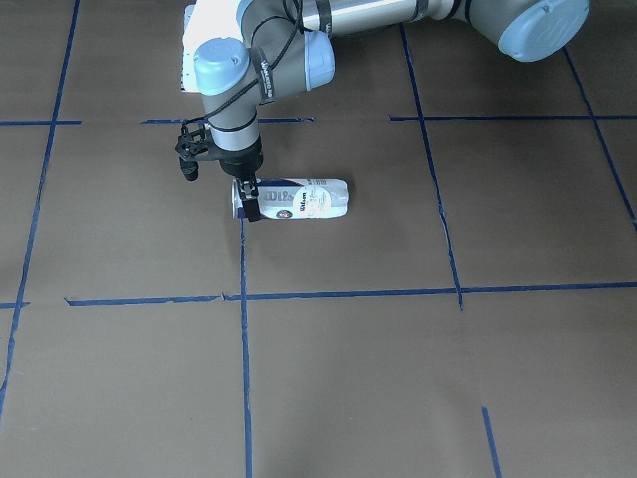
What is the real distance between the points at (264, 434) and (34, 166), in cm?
68.3
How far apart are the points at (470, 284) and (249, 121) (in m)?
0.52
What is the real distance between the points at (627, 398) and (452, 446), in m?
0.33
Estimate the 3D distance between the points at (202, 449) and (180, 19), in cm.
95.6
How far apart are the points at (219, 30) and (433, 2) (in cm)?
44.7
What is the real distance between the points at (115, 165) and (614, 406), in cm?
101.6
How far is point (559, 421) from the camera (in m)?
0.77
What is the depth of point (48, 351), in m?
0.78
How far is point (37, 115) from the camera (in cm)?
97.1
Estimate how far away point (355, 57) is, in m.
1.08
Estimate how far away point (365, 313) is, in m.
0.83
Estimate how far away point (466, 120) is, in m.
1.02
